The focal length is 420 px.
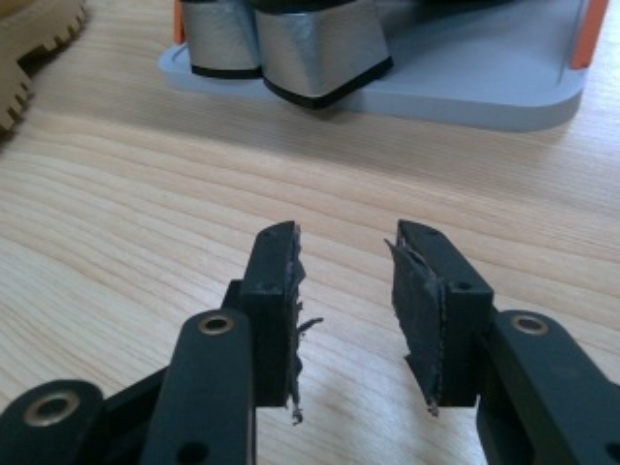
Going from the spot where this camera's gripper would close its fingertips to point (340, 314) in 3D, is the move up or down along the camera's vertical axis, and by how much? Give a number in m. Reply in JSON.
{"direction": "down", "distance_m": 0.021}

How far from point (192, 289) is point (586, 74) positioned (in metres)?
0.181

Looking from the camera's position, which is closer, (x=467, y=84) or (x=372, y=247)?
(x=372, y=247)

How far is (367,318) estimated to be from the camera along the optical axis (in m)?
0.136

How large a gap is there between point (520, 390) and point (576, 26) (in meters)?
0.213

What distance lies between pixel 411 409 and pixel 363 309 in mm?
35

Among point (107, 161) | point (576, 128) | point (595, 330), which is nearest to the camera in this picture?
point (595, 330)

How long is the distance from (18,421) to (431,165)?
0.519 ft

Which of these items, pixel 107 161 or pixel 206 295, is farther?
pixel 107 161

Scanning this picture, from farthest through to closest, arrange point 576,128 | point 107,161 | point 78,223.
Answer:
point 107,161 > point 78,223 > point 576,128

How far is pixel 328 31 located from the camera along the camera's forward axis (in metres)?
0.176

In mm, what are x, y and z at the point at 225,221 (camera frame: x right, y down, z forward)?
(-36, -5, 179)

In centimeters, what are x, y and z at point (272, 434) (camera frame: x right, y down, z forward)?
(-1.1, 5.7, 11.9)

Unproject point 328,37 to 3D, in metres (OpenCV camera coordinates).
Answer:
(0.008, -0.082, 0.178)

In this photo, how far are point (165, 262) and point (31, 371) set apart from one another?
0.195 ft

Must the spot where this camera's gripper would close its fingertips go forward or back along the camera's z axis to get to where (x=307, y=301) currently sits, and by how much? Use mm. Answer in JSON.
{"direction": "forward", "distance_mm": 33}

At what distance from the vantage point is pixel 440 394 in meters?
0.075

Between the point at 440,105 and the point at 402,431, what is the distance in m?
0.136

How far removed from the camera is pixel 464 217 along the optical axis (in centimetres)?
15.4

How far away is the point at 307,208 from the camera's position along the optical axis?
0.174m

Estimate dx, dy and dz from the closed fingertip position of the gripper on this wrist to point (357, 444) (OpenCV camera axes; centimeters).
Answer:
(0.4, 5.1, 0.1)

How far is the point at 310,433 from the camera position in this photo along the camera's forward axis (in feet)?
0.385

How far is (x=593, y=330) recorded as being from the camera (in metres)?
0.119

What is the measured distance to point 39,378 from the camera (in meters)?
0.148

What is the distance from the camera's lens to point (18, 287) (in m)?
0.179

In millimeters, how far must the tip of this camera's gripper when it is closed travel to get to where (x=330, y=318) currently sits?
35

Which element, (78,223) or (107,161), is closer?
(78,223)
